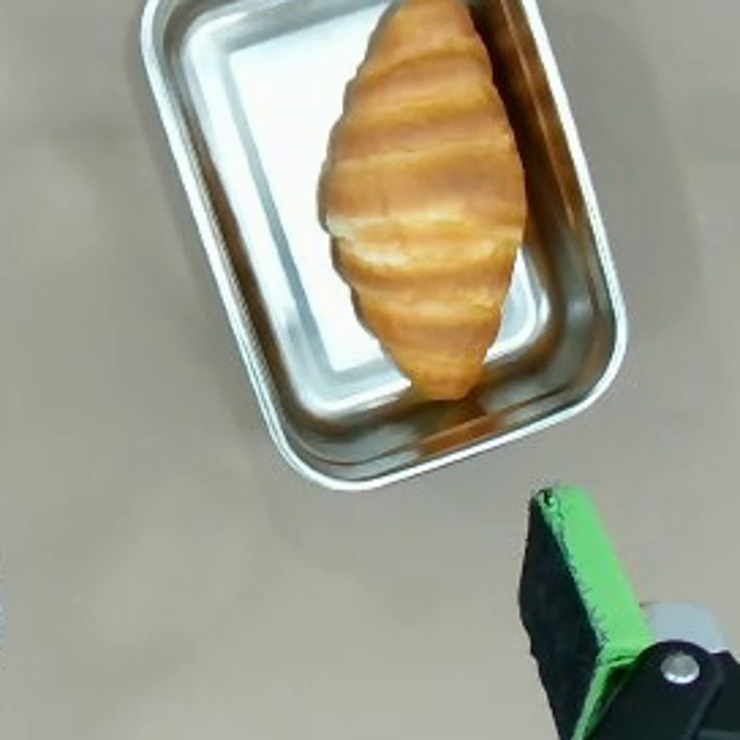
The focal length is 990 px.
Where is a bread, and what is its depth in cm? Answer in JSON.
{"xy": [423, 194], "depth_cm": 32.2}
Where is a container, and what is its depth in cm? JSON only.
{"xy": [259, 23], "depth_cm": 35.6}
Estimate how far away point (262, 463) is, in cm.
37.6
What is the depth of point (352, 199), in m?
0.332
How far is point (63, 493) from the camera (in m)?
0.375
